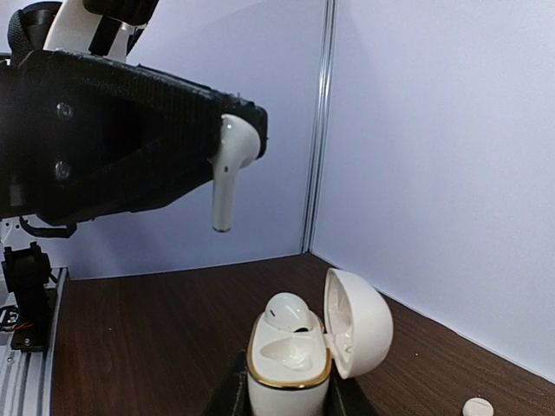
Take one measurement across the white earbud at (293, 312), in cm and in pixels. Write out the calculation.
Real size ~ 1.5 cm
Endpoints: (264, 312), (310, 312)
Size in the image = 310 - 264 = 46 px
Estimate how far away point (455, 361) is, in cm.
41.8
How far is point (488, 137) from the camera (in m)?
0.473
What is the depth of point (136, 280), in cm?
60.4
